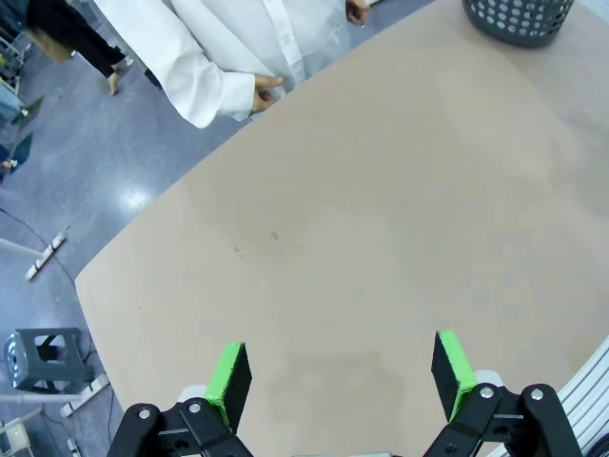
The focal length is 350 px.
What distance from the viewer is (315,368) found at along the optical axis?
40.6cm

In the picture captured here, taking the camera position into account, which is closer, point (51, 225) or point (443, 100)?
point (443, 100)

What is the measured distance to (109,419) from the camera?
1385 millimetres

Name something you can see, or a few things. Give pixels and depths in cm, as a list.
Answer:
- basket (519, 17): 37.6 cm

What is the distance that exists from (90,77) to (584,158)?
2998 millimetres

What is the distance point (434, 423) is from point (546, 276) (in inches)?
9.03

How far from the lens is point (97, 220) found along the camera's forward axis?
5.627ft

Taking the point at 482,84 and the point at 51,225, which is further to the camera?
the point at 51,225

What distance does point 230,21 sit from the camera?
47.4 cm

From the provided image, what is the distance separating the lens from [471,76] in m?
0.455

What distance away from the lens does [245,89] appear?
0.530 meters

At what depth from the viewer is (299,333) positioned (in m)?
0.423

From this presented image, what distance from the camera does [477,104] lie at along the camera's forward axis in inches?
17.38

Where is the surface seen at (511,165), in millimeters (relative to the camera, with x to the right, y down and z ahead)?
(286, -93, 406)

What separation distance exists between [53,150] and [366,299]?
8.677 ft

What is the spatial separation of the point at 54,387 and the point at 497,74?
2.306 metres

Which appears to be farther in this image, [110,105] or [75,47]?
[110,105]

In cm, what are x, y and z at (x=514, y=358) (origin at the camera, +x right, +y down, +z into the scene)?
(25.7, 15.2, 34.3)
